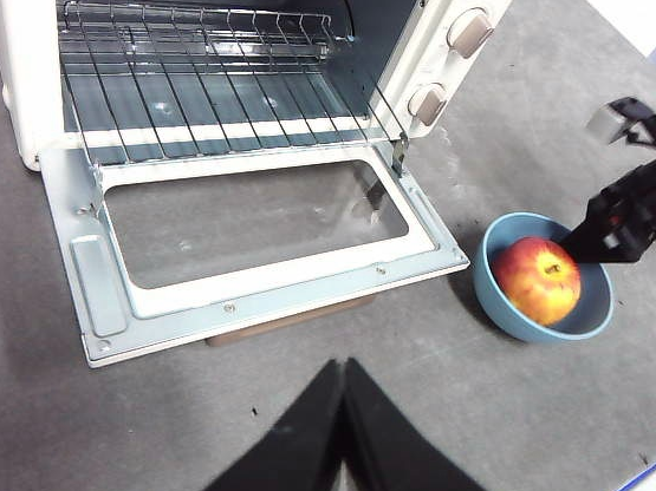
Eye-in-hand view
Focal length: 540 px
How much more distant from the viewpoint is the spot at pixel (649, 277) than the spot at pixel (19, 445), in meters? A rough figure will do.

About 0.28 metres.

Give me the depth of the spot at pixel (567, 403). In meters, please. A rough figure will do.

About 0.45 metres.

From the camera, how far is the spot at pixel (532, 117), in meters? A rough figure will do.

About 0.70 metres.

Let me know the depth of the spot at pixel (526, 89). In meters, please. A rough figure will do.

About 0.74 metres.

